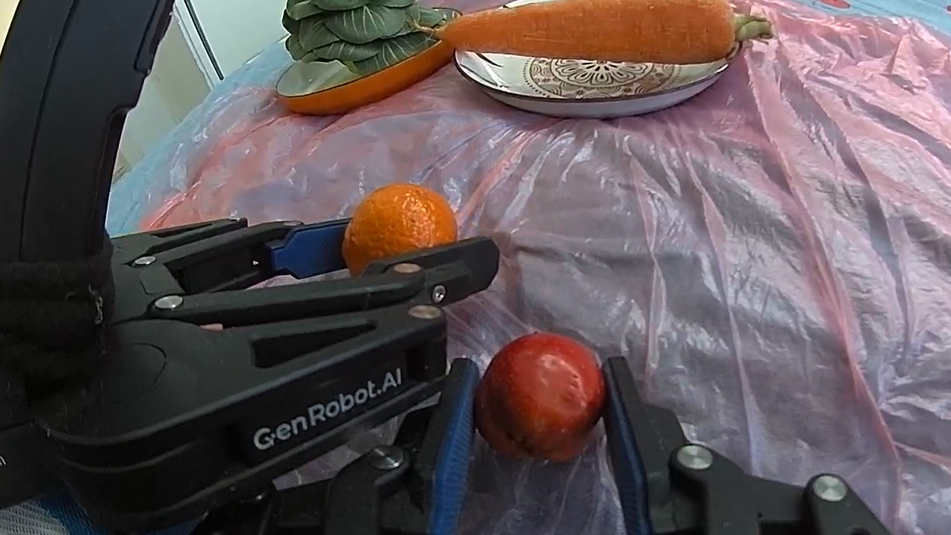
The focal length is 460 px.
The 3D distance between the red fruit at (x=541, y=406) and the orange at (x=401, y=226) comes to 7 centimetres.
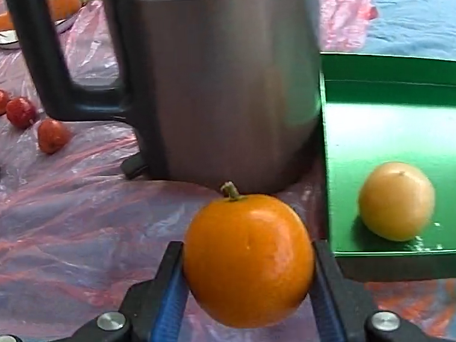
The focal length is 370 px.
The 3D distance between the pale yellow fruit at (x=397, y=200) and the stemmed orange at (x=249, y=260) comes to 15 centimetres.
